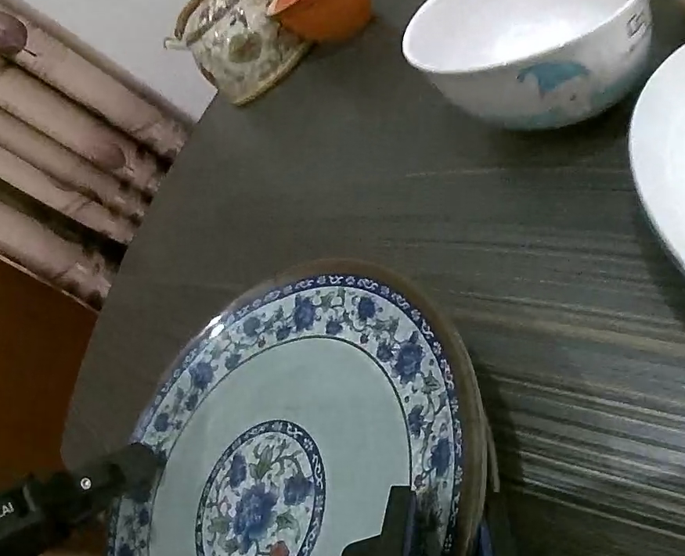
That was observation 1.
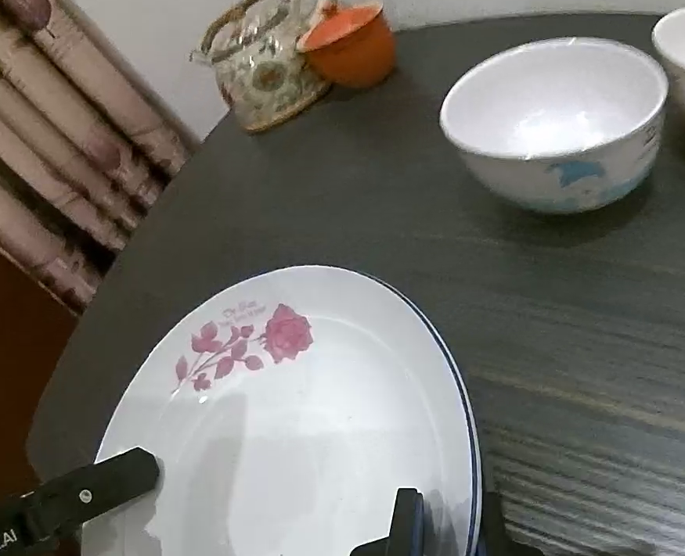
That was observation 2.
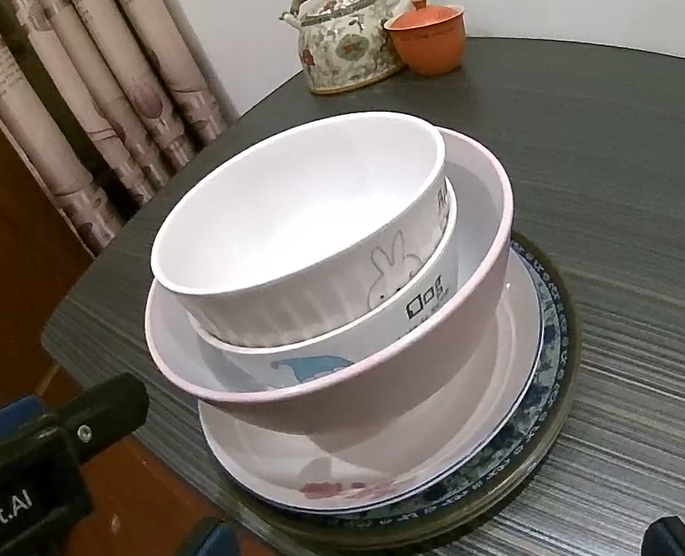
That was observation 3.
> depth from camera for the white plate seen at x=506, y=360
around 19.6 cm
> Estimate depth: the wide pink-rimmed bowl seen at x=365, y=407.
around 13.6 cm
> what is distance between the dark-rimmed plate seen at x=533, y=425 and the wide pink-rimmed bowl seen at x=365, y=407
around 8.1 cm
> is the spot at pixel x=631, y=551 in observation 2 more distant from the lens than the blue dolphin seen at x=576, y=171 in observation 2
no
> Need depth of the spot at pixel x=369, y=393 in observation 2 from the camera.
around 15.1 cm
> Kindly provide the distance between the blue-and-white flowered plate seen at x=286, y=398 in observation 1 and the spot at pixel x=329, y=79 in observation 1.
around 28.2 cm
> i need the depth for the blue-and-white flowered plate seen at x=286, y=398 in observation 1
around 19.3 cm
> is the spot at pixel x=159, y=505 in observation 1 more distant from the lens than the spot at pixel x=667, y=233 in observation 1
yes
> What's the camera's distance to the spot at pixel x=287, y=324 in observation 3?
around 13.5 cm
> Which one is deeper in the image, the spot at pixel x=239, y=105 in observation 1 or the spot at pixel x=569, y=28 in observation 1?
the spot at pixel x=239, y=105 in observation 1
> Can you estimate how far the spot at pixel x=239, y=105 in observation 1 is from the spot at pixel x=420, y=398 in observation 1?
around 43.2 cm
